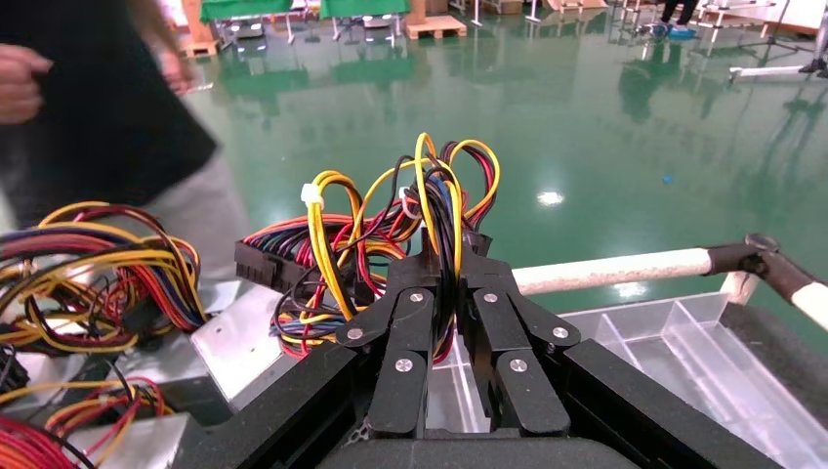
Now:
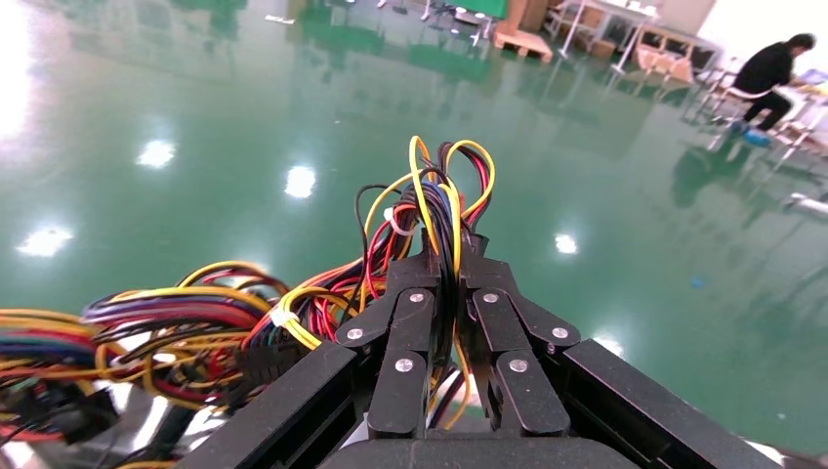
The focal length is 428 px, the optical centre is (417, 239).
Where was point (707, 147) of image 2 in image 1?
[640, 57]
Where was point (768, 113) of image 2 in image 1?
[683, 7]
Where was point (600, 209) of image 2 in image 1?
[561, 149]
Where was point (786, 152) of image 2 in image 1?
[712, 36]
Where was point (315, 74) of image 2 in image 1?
[255, 127]
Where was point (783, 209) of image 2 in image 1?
[728, 86]
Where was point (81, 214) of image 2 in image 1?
hidden
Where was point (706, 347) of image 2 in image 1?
[703, 235]
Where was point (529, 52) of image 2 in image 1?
[444, 32]
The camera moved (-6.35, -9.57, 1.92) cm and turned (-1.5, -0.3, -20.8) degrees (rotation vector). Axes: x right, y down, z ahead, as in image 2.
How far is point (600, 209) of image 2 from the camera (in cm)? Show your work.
In image 1: (561, 149)
Lens distortion: small
With the camera's turn undone = (561, 149) rotated by (1.5, 0.3, 20.8) degrees = (589, 195)
Shift in y = 195 - 209 = -14 px
Pixels from centre = 195 - 239 = -44 px
Depth = (focal length × move down - pixels from centre × move ahead) / shift = (428 × (-9.57) - (-44) × 1.92) / (-14) = (-4095.96 - (-84.48)) / (-14) = -4011.48 / (-14) = 286.5 cm
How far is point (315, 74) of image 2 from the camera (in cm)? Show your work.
In image 1: (255, 127)
Lens distortion: small
With the camera's turn undone = (255, 127) rotated by (1.5, 0.3, 20.8) degrees = (309, 65)
Shift in y = 65 - 74 = -9 px, too small to triangulate
Depth ≈ 345.4 cm
